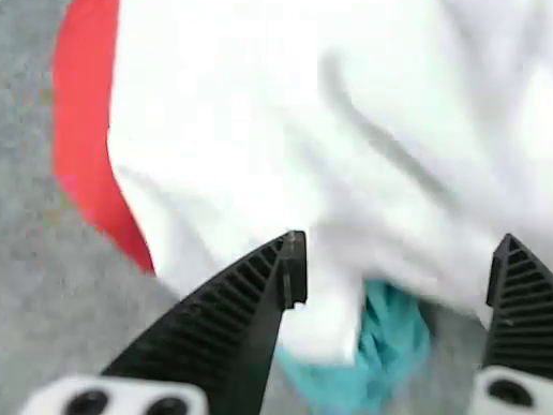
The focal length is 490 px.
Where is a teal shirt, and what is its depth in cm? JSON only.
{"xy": [383, 352], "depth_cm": 17.0}
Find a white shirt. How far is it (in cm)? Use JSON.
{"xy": [399, 83], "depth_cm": 18.1}
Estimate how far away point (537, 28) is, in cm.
18.5
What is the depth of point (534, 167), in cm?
18.4
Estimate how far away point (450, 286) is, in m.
0.185
